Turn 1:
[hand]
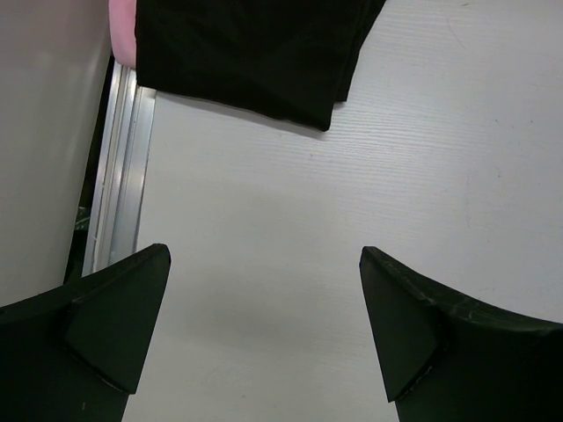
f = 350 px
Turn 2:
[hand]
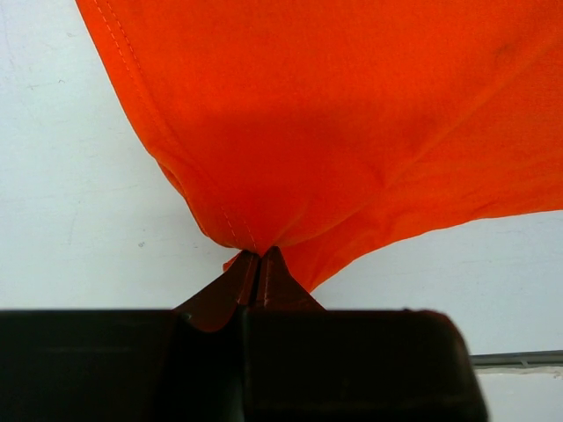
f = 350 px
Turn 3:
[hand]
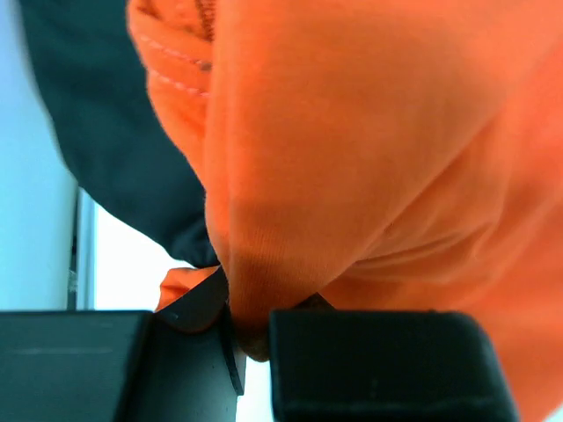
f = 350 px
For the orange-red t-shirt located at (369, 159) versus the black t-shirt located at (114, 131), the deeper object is the black t-shirt.
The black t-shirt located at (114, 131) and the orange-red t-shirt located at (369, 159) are 7.3 inches apart.
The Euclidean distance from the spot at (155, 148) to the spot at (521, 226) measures 7.8 inches.
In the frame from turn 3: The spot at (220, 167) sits 3.7 inches from the camera.
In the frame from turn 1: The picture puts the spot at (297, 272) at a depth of 15.7 inches.
